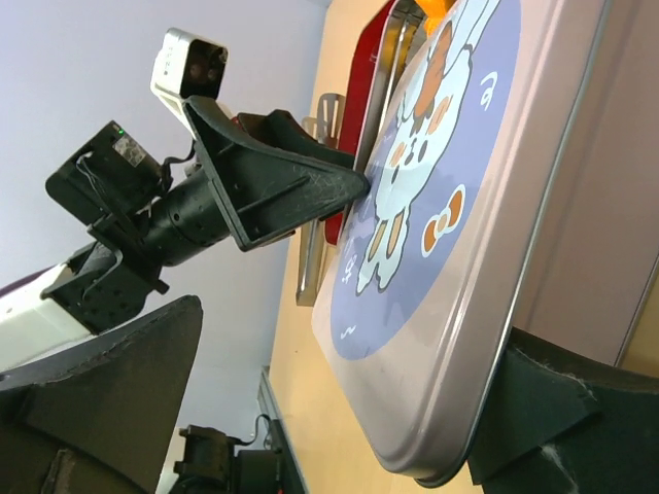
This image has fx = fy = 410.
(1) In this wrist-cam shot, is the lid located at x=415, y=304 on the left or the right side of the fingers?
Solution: right
